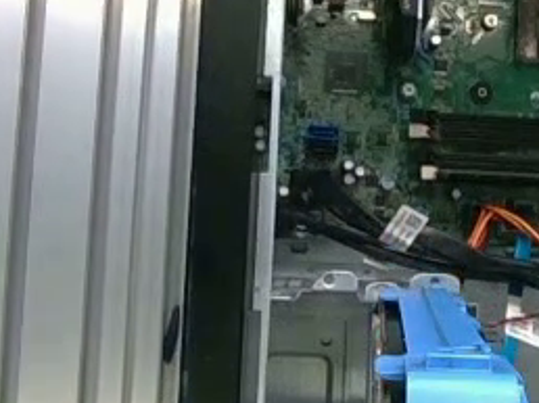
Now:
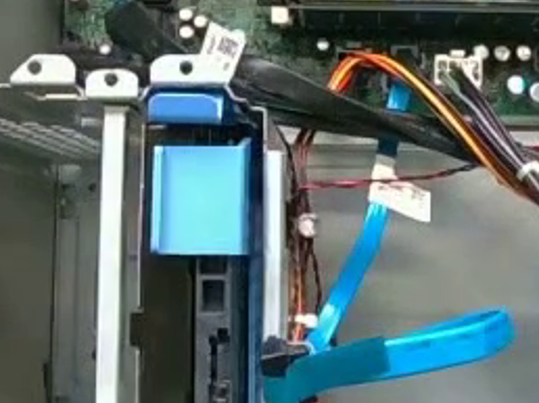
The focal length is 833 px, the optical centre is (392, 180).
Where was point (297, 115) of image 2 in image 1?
[451, 267]
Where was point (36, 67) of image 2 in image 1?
[328, 278]
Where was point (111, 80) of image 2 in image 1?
[380, 289]
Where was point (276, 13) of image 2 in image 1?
[425, 171]
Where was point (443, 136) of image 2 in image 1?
out of view
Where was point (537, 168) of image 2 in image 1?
out of view
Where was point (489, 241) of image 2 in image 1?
out of view
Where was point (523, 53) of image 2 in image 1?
out of view
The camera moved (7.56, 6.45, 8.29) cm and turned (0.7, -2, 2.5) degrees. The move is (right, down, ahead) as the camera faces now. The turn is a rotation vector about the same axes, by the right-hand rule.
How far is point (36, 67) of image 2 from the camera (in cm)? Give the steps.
In image 1: (328, 278)
Lens distortion: small
With the camera's turn undone = (328, 278) rotated by (-0.7, 2, -2.5) degrees = (362, 290)
Disparity in x = 362 - 36 = 326 px
Pixels from centre = 362 - 392 = -30 px
Depth = (focal length * move right - pixels from centre * move ahead) / disparity = (833 * 7.56 - (-30) * 8.29) / 326 = (6297.48 - (-248.7)) / 326 = 6546.18 / 326 = 20.1 cm
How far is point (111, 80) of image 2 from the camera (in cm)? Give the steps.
In image 1: (380, 289)
Lens distortion: small
With the camera's turn undone = (380, 289) rotated by (-0.7, 2, -2.5) degrees = (414, 299)
Disparity in x = 414 - 111 = 303 px
Pixels from centre = 414 - 392 = 22 px
Depth = (focal length * move right - pixels from centre * move ahead) / disparity = (833 * 7.56 - 22 * 8.29) / 303 = (6297.48 - 182.38) / 303 = 6115.1 / 303 = 20.2 cm
